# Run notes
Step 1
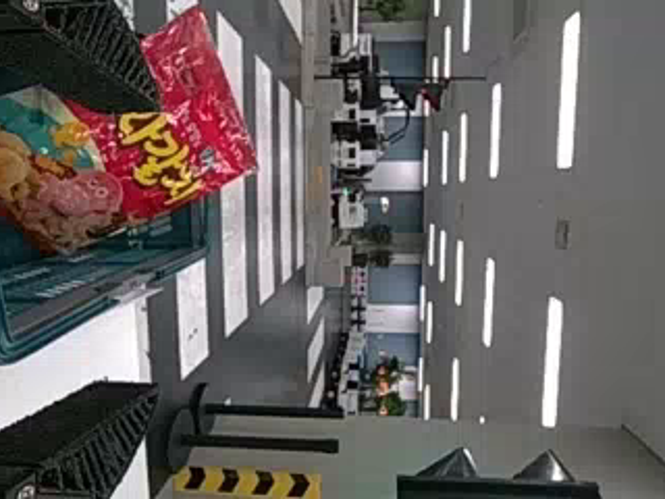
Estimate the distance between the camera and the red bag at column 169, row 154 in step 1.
About 0.40 m.
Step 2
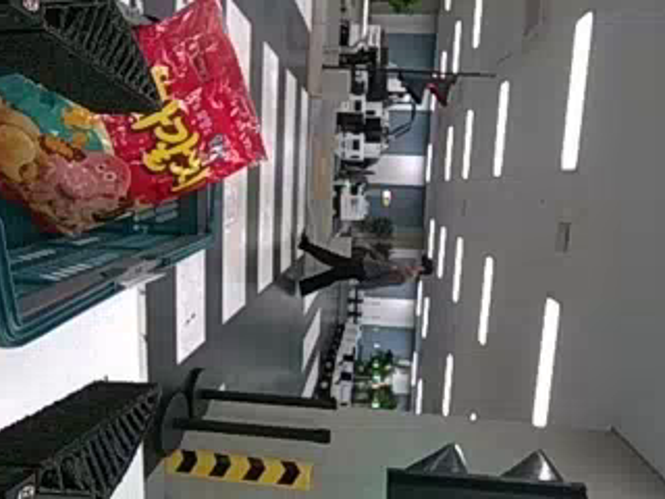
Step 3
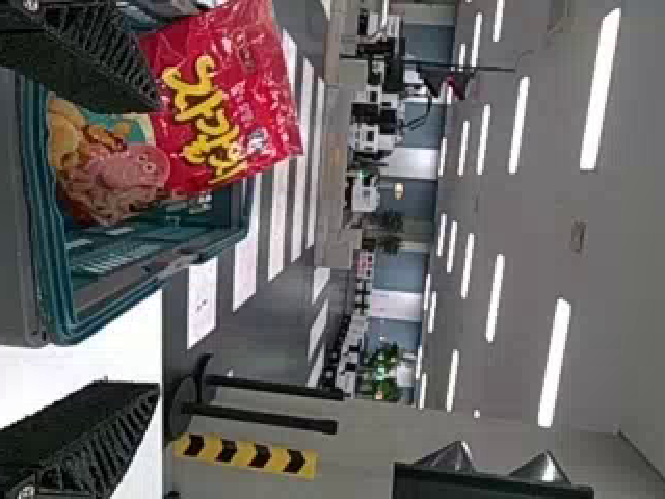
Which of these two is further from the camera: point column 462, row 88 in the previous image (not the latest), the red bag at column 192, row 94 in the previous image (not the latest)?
Point column 462, row 88 in the previous image (not the latest).
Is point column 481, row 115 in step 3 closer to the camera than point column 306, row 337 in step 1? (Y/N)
N.
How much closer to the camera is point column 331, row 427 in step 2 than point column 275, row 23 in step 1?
1.73 m.
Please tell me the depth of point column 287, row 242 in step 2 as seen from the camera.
About 5.46 m.
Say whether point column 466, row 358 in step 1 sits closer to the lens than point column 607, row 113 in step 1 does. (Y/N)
N.
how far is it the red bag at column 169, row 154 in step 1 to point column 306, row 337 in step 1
About 6.61 m.
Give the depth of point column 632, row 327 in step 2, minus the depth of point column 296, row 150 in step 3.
2.34 m.
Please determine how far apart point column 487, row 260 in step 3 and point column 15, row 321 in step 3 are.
About 7.40 m.
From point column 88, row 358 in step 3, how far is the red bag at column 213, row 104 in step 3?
About 0.31 m.
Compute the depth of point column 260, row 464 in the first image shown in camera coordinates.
About 2.53 m.
